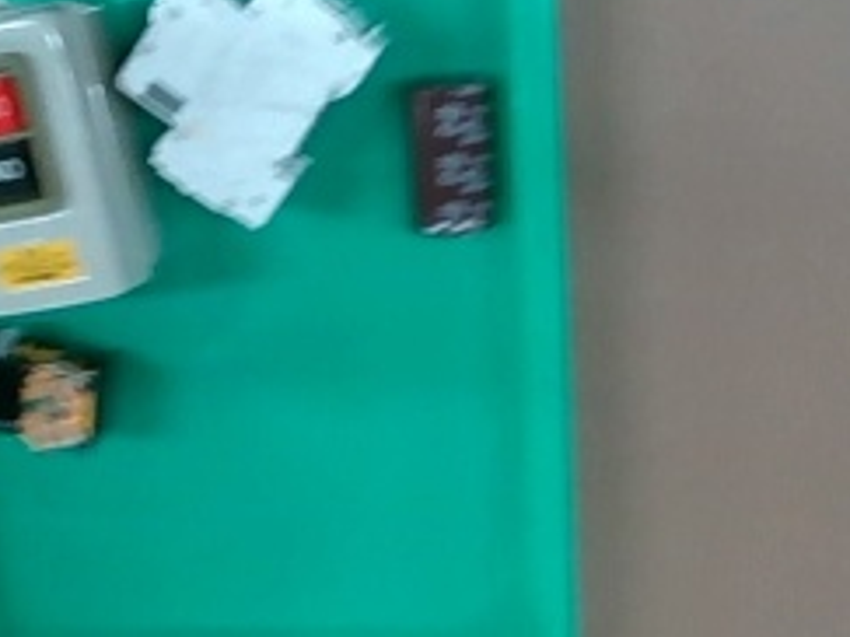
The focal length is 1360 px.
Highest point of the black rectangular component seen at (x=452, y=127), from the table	2.2 centimetres
